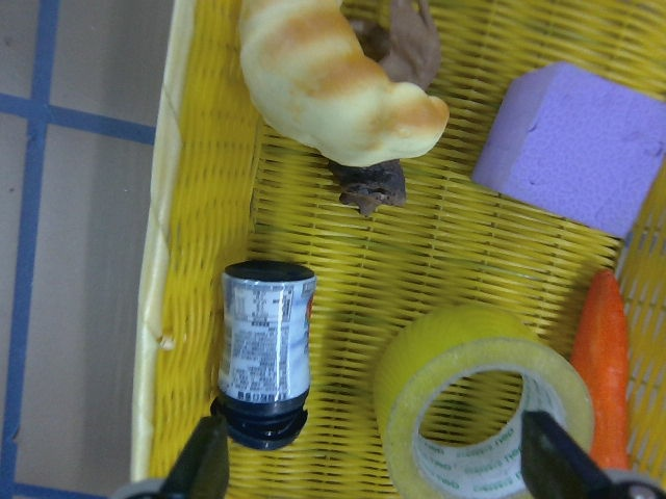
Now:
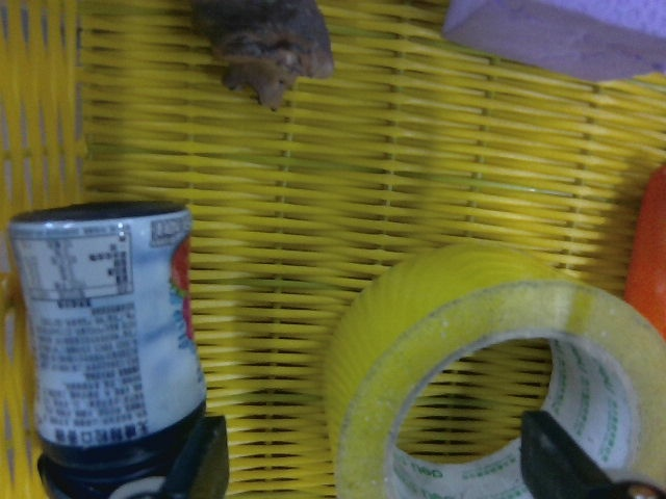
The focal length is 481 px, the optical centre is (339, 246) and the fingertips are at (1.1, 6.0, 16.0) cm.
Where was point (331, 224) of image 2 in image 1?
[389, 283]
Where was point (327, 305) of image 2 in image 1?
[381, 333]
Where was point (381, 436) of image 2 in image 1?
[413, 416]
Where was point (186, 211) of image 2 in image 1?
[315, 275]
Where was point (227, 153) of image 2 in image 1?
[333, 236]
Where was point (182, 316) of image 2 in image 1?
[307, 335]
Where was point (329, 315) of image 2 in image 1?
[382, 340]
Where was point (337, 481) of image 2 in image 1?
[384, 441]
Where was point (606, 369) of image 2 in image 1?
[549, 394]
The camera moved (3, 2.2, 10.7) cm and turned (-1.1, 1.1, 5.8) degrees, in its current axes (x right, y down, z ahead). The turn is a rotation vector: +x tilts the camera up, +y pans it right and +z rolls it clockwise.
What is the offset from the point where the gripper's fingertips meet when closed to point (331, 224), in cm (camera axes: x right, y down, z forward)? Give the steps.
Match in image 1: (389, 283)
Lens distortion: small
With the camera's turn undone = (389, 283) rotated by (1.1, -1.1, -5.8) degrees = (383, 269)
Shift in x = 383 - 331 = 52 px
Pixels from centre = 383 - 339 = 44 px
Depth = (focal length · move right - pixels from centre · move ahead) / shift = (481 · 3 - 44 · 10.7) / 52 = (1443 - 470.8) / 52 = 972.2 / 52 = 18.7 cm
Right of the camera = (x - centre x) · depth / focal length = (331 - 339) · 18.7 / 481 = -0.3 cm
Down from the camera = (y - centre y) · depth / focal length = (224 - 246) · 18.7 / 481 = -0.9 cm
Offset = (right, down, depth) - fingertips = (-0.3, -0.9, 18.7) - (1.1, 6.0, 16.0) = (-1.4, -6.9, 2.7) cm
Would the fingertips close on that exact spot? no
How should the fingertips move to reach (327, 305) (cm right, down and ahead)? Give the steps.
Match in image 1: (381, 333)
Lens distortion: small
With the camera's turn undone = (381, 333) rotated by (1.1, -1.1, -5.8) degrees = (380, 319)
Shift in x = 380 - 327 = 53 px
Pixels from centre = 380 - 339 = 41 px
Depth = (focal length · move right - pixels from centre · move ahead) / shift = (481 · 3 - 41 · 10.7) / 53 = (1443 - 438.7) / 53 = 1004.3 / 53 = 18.9 cm
Right of the camera = (x - centre x) · depth / focal length = (327 - 339) · 18.9 / 481 = -0.5 cm
Down from the camera = (y - centre y) · depth / focal length = (305 - 246) · 18.9 / 481 = 2.3 cm
Offset = (right, down, depth) - fingertips = (-0.5, 2.3, 18.9) - (1.1, 6.0, 16.0) = (-1.6, -3.7, 2.9) cm
Would the fingertips close on that exact spot? no
